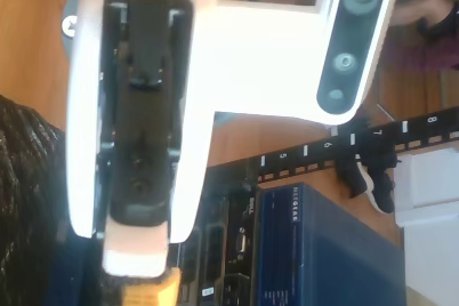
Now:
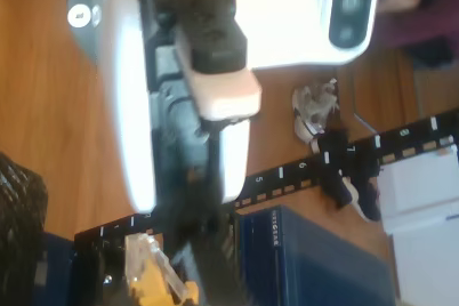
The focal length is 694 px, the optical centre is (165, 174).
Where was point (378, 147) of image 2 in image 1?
[405, 132]
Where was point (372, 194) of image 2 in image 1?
[387, 185]
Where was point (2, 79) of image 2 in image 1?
[30, 40]
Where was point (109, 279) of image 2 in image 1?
hidden
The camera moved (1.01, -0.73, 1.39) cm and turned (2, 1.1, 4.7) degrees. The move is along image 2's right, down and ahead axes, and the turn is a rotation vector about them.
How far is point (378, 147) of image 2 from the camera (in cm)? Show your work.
In image 1: (405, 132)
Lens distortion: small
Corrected for the turn = (405, 132) rotated by (-2, -1.1, -4.7) degrees = (387, 138)
Shift in x = 387 - 378 = 9 px, too small to triangulate
Depth by eye ~ 56.6 cm
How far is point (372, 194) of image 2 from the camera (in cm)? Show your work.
In image 1: (387, 185)
Lens distortion: small
Corrected for the turn = (387, 185) rotated by (-2, -1.1, -4.7) degrees = (374, 191)
Shift in y = 191 - 194 = -3 px, too small to triangulate
Depth by eye ~ 319.5 cm
